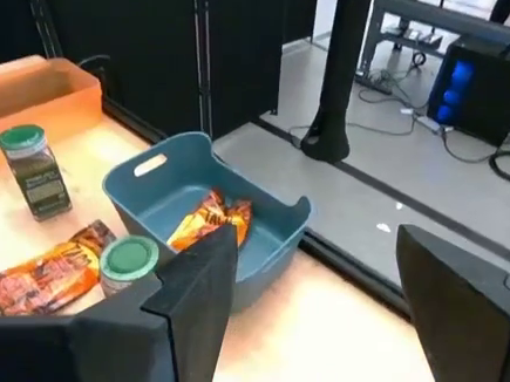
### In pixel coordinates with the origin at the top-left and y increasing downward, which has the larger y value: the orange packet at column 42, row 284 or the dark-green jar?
the orange packet

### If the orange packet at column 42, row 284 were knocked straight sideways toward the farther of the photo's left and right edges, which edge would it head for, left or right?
right

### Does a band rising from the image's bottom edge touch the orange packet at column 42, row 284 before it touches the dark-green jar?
yes

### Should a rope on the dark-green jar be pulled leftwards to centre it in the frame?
no

